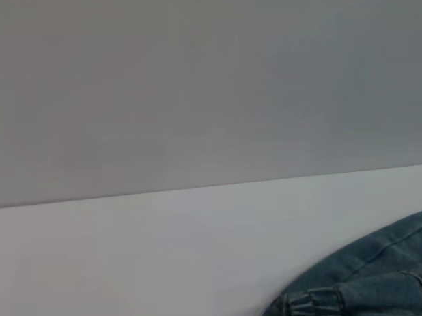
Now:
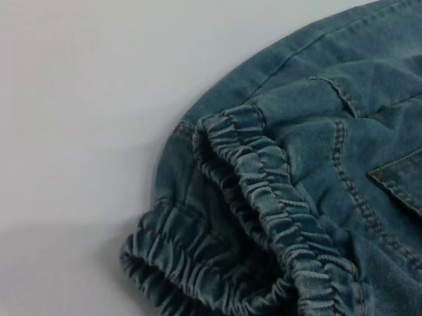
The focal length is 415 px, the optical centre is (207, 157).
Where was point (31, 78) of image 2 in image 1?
[182, 257]
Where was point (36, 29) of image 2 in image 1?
[183, 218]
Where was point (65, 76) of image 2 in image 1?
[205, 254]
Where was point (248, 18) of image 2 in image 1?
[341, 195]
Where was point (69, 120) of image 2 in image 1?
[210, 292]
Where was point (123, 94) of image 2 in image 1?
[248, 268]
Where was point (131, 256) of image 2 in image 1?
out of view
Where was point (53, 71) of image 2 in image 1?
[197, 251]
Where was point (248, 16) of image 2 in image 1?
[341, 194]
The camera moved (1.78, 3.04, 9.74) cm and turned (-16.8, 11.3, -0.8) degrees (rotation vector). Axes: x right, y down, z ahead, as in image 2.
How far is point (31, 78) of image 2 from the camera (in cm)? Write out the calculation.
Match in image 1: (182, 257)
Lens distortion: small
Without the rotation = (182, 257) rotated by (16.8, -11.3, 0.8) degrees = (98, 133)
Shift in x = 98 - 31 = 67 px
Pixels from centre = 98 - 207 = -109 px
Depth = (focal length × move right - pixels from centre × move ahead) / shift = (415 × 1.78 - (-109) × 9.74) / 67 = (738.7 - (-1061.66)) / 67 = 1800.36 / 67 = 26.9 cm
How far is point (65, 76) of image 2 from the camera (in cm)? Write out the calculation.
Match in image 1: (205, 254)
Lens distortion: small
Without the rotation = (205, 254) rotated by (16.8, -11.3, 0.8) degrees = (122, 130)
Shift in x = 122 - 65 = 57 px
Pixels from centre = 122 - 207 = -85 px
Depth = (focal length × move right - pixels from centre × move ahead) / shift = (415 × 1.78 - (-85) × 9.74) / 57 = (738.7 - (-827.9)) / 57 = 1566.6 / 57 = 27.5 cm
